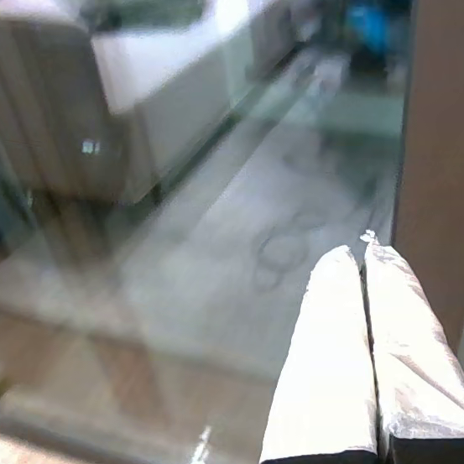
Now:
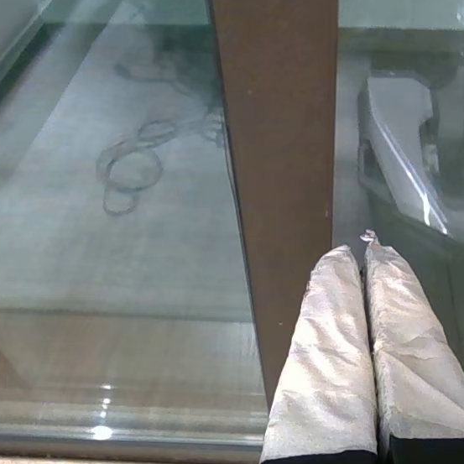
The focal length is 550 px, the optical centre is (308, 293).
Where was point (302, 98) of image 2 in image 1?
[442, 225]
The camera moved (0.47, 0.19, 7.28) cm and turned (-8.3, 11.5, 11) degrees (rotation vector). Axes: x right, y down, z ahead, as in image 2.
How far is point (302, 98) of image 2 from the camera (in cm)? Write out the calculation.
In image 1: (442, 225)
Lens distortion: small
With the camera's turn undone = (442, 225) rotated by (8.3, -11.5, -11) degrees = (309, 131)
Parallax in y = 131 - 98 = 33 px
Pixels from centre = 131 - 293 = -162 px
Depth = (focal length * move down - pixels from centre * move ahead) / parallax = (550 * 0.19 - (-162) * 7.28) / 33 = (104.5 - (-1179.36)) / 33 = 1283.86 / 33 = 38.9 cm
